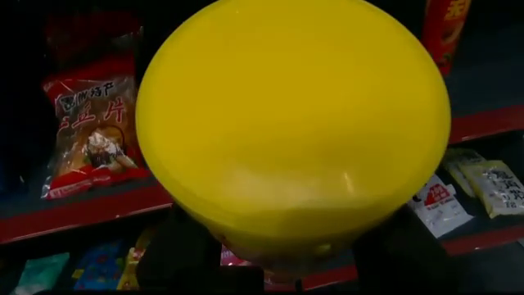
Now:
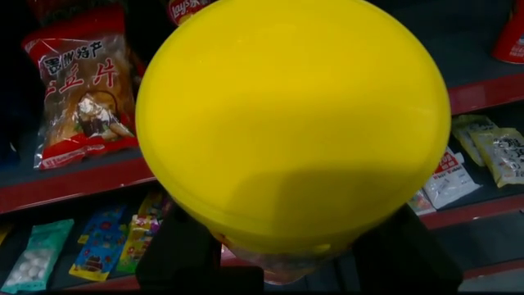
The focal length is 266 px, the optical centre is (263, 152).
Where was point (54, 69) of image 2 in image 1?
[68, 106]
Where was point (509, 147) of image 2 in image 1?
[498, 178]
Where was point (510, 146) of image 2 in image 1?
[498, 178]
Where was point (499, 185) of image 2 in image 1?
[492, 216]
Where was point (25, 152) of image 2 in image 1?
[34, 184]
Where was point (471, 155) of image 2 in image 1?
[462, 186]
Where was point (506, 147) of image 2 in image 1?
[495, 179]
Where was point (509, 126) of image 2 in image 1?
[496, 159]
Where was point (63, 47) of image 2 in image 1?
[78, 87]
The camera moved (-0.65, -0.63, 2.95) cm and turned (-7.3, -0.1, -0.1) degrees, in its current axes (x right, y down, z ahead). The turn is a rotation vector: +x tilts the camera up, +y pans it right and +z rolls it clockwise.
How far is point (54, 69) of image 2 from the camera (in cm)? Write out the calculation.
Same point in image 1: (68, 106)
Lens distortion: small
With the camera's turn undone = (68, 106) rotated by (7.3, 0.1, 0.1) degrees = (63, 70)
Disparity in x = 63 - 54 = 9 px, too small to triangulate
Depth by eye: about 45.6 cm
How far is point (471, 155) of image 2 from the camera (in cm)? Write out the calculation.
Same point in image 1: (462, 186)
Lens distortion: small
With the camera's turn undone = (462, 186) rotated by (7.3, 0.1, 0.1) degrees = (461, 152)
Disparity in x = 461 - 471 = -10 px
Pixels from centre = 461 - 263 = 198 px
Depth = (focal length * move right - pixels from centre * move ahead) / disparity = (266 * (-0.65) - 198 * 2.95) / (-10) = (-172.9 - 584.1) / (-10) = -757 / (-10) = 75.7 cm
